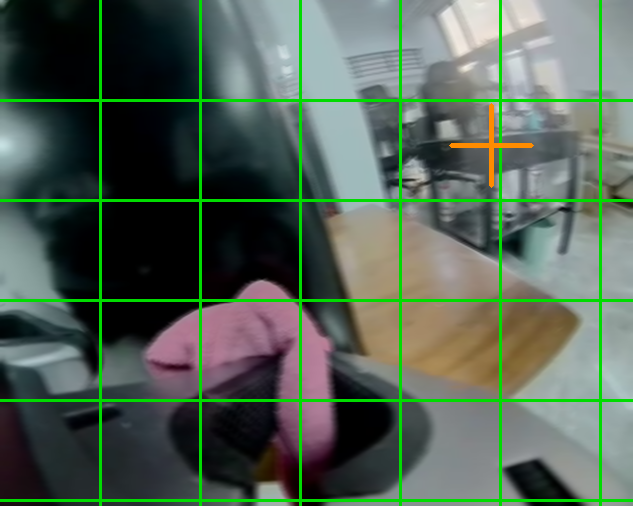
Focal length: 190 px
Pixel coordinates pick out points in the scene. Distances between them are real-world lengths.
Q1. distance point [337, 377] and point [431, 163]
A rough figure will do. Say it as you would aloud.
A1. One hundred twenty-three centimetres

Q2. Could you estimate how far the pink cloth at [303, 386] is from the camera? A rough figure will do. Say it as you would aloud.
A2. Seven centimetres

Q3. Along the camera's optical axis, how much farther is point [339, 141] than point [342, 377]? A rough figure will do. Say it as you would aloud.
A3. Seventy-three centimetres

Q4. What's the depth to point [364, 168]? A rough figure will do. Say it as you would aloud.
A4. Eighty-seven centimetres

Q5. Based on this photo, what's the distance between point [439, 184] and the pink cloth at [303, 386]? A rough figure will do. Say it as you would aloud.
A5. One hundred thirty-seven centimetres

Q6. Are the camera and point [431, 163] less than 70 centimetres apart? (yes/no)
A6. No

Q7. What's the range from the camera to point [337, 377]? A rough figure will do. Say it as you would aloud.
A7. Eight centimetres

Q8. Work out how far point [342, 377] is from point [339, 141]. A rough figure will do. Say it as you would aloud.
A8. Ninety-two centimetres

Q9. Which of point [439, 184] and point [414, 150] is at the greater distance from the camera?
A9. Point [414, 150]

